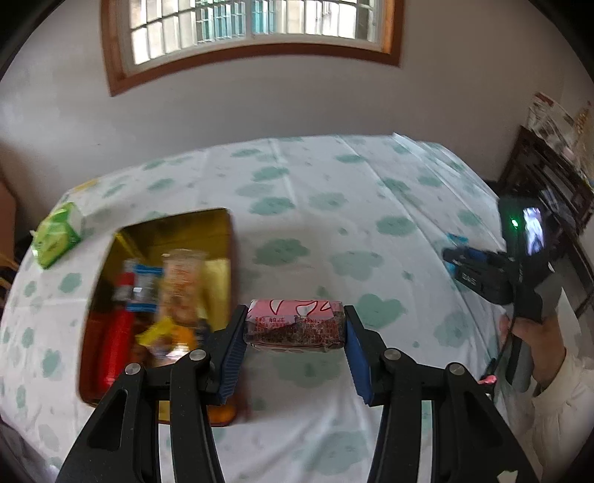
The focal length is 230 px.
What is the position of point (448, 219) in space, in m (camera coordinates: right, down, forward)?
(0.269, -0.058, 0.336)

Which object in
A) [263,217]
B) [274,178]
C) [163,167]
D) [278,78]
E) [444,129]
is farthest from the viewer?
[444,129]

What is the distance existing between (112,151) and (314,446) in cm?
153.0

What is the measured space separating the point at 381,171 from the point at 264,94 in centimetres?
85.4

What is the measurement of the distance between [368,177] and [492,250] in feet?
0.899

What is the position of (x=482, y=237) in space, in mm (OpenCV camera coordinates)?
(338, -28, 312)

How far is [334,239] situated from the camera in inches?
11.94

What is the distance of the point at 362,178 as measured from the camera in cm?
40.2

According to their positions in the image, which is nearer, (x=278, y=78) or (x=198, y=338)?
(x=198, y=338)

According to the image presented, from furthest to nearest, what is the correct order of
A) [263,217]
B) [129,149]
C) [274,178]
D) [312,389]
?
[129,149] → [274,178] → [263,217] → [312,389]

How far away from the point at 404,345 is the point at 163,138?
4.358 feet

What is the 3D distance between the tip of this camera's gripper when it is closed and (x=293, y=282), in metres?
0.128

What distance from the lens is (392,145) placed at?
0.524m

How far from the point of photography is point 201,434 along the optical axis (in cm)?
4.0

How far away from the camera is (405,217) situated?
0.335 meters

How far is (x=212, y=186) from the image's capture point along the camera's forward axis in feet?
1.271

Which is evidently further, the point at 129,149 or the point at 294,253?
the point at 129,149

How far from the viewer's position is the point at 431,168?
457 mm

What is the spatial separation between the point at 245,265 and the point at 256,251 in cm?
2.6

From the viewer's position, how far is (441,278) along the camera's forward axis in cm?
25.9

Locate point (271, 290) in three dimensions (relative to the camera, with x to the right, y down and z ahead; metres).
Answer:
(-0.027, 0.042, 0.252)

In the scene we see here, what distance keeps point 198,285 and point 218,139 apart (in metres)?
1.094

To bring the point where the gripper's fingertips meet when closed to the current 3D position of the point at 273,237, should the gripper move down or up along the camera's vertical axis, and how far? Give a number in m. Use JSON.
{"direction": "up", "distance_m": 0.055}

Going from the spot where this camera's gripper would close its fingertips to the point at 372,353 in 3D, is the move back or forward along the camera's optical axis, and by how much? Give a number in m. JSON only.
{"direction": "back", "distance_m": 0.056}

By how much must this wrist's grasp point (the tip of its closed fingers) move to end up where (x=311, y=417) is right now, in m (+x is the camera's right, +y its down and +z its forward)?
(0.014, 0.112, 0.035)

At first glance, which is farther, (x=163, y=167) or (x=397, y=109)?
(x=397, y=109)

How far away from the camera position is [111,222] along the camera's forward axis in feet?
1.099
